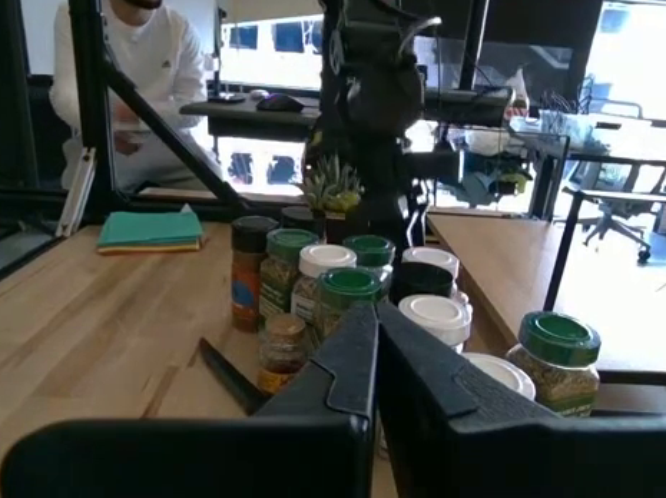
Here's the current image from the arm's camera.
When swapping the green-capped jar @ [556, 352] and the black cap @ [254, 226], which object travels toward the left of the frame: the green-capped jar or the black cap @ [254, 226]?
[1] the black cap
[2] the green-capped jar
[2] the green-capped jar
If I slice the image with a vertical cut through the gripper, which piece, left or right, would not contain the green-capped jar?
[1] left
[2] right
[1] left
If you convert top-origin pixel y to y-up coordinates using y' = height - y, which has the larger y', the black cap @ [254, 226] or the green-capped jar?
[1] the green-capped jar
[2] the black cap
[2] the black cap
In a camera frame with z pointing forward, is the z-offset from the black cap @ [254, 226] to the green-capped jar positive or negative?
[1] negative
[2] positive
[1] negative
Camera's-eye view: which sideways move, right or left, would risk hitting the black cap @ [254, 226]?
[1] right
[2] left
[2] left
